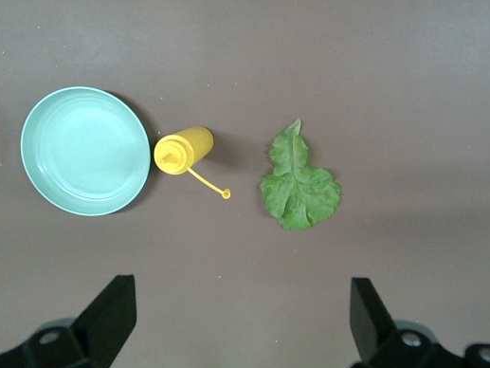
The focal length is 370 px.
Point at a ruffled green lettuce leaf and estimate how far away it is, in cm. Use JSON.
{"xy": [299, 181], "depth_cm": 56.0}
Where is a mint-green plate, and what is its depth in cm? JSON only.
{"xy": [85, 152], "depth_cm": 56.8}
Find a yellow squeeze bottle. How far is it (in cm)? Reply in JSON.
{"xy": [181, 152], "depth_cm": 41.9}
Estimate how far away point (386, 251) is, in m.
0.587
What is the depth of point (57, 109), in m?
0.551
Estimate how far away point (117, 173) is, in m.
0.572
